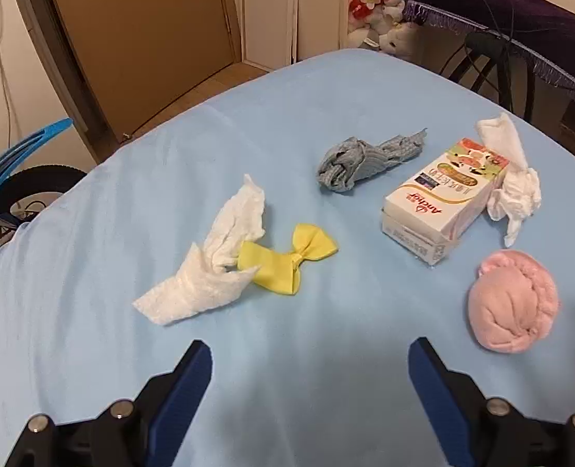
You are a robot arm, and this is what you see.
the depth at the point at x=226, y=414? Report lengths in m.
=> About 0.172 metres.
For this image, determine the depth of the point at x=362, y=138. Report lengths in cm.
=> 31.0 centimetres, roughly.
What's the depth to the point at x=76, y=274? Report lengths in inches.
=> I'd say 9.7 inches.
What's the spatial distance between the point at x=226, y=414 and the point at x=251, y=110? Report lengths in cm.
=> Best guess: 31.8 centimetres.
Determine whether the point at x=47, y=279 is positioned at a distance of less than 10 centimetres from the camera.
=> No
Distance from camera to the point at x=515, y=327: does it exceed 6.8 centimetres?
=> Yes
